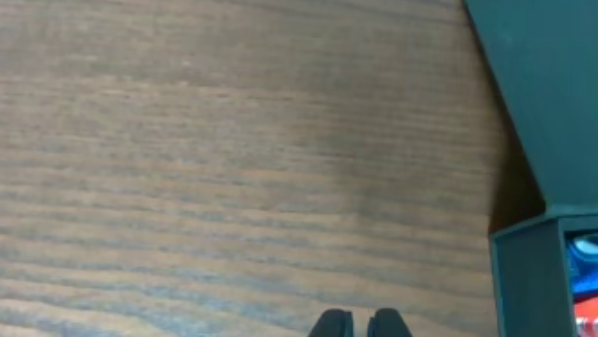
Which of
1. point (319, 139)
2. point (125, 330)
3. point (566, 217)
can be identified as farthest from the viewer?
point (319, 139)

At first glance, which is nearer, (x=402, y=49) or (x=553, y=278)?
(x=553, y=278)

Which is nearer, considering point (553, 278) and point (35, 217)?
point (553, 278)

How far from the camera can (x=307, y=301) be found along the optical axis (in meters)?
0.321

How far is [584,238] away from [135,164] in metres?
0.243

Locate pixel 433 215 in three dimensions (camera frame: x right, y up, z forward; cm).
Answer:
(7.8, -2.7, 33.3)

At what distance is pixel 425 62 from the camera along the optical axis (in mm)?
354

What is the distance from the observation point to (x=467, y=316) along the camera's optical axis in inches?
12.66

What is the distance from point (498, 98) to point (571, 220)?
114 millimetres

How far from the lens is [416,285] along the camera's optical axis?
1.065ft

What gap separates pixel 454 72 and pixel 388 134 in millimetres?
59

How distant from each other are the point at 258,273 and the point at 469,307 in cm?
11.8

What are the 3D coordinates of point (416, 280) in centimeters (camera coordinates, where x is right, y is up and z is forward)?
(6.6, -6.2, 32.5)

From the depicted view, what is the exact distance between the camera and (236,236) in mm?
328

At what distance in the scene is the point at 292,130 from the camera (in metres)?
0.342

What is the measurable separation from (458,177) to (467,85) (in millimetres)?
59

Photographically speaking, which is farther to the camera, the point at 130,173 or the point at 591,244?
the point at 130,173

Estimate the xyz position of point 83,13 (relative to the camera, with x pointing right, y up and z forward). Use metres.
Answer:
(-0.126, 0.092, 0.353)

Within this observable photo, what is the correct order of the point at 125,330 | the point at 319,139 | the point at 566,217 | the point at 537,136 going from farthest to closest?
1. the point at 319,139
2. the point at 125,330
3. the point at 537,136
4. the point at 566,217

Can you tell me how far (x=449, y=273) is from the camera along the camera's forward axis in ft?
1.070

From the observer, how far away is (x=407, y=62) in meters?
0.353

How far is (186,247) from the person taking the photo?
32.6cm

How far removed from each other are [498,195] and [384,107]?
85 millimetres
